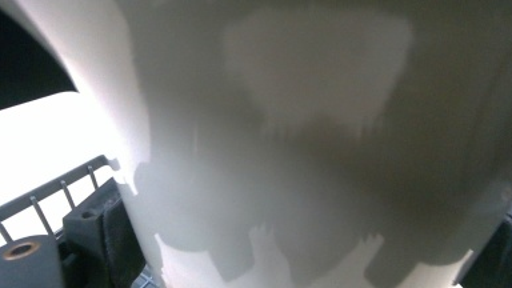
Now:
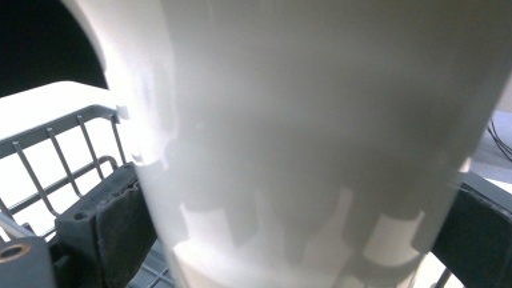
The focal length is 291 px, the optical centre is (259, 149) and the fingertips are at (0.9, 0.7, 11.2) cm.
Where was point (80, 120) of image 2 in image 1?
[90, 170]
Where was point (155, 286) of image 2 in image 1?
out of view
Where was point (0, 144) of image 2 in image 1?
[19, 200]
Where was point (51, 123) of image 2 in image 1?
[65, 175]
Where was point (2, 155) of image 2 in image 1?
[19, 209]
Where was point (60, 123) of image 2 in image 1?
[73, 174]
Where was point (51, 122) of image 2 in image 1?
[65, 174]
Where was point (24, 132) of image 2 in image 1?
[41, 187]
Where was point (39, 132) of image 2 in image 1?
[54, 185]
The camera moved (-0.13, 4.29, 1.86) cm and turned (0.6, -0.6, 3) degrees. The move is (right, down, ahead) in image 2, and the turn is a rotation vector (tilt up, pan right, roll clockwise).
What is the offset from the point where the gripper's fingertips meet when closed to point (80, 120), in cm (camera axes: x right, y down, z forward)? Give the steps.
Same point in image 1: (90, 170)
Lens distortion: small
Without the rotation = (90, 170) rotated by (-0.6, 0.6, -3) degrees = (95, 182)
Disparity in y = 182 − 120 = 62 px
Pixels from centre = 182 − 149 = 33 px
Depth = (focal length × move down − pixels from centre × move ahead) / disparity = (291 × 4.29 − 33 × 1.86) / 62 = (1248.39 − 61.38) / 62 = 1187.01 / 62 = 19.1 cm
Right of the camera = (x − centre x) × depth / focal length = (80 − 259) × 19.1 / 291 = -11.7 cm
Down from the camera = (y − centre y) × depth / focal length = (120 − 149) × 19.1 / 291 = -1.9 cm
From the fingertips = (right, down, depth) − fingertips = (-11.7, -1.9, 19.1) − (0.9, 0.7, 11.2) = (-12.6, -2.6, 7.9) cm
Between the fingers? no
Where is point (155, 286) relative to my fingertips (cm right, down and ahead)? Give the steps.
Same point in image 1: out of view, so can't triangulate
Estimated depth ≈ 17.6 cm
Right of the camera ≈ -6.4 cm
Down from the camera ≈ 8.4 cm
From the fingertips = (right, down, depth) − fingertips = (-6.4, 8.4, 17.6) − (0.9, 0.7, 11.2) = (-7.3, 7.7, 6.4) cm
Between the fingers? no
